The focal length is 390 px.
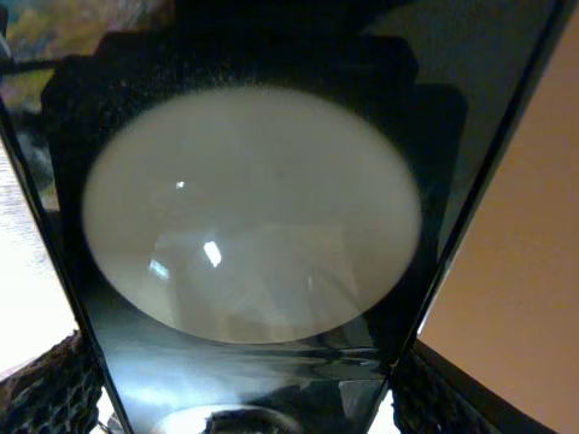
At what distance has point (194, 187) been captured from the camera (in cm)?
6.5

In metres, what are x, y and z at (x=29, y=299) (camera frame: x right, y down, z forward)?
(-0.192, 0.061, 0.272)

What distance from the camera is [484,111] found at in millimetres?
61

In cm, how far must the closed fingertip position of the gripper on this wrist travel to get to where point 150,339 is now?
2.5

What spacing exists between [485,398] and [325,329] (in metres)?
0.03

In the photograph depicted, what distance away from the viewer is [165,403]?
97mm

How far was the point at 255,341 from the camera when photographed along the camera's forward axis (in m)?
0.09

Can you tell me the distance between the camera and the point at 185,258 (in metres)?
0.07

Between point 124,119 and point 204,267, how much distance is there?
30mm

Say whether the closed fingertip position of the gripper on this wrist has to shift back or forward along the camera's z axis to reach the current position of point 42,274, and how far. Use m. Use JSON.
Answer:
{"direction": "forward", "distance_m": 0.175}

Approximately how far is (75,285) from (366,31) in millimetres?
68

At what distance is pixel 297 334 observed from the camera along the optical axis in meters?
0.09

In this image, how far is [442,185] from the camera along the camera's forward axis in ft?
0.22

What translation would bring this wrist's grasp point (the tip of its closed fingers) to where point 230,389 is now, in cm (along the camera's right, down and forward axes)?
(-0.5, 0.9, 0.2)

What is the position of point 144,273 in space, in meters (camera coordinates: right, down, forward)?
(-0.028, 0.011, 0.073)

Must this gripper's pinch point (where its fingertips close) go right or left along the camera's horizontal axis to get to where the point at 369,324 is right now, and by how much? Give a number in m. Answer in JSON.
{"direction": "right", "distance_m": 0.026}

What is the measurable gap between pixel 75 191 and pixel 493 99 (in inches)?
2.64

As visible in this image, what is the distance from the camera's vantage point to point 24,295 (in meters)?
0.27

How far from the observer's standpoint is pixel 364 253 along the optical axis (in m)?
0.07

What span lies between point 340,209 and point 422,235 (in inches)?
0.64

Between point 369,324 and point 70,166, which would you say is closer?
point 70,166

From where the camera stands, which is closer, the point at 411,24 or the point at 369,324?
the point at 411,24

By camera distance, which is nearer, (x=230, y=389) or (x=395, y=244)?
(x=395, y=244)

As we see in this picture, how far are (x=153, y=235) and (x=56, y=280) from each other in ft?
0.89

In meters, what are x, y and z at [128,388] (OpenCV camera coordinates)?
(-0.039, 0.042, 0.091)
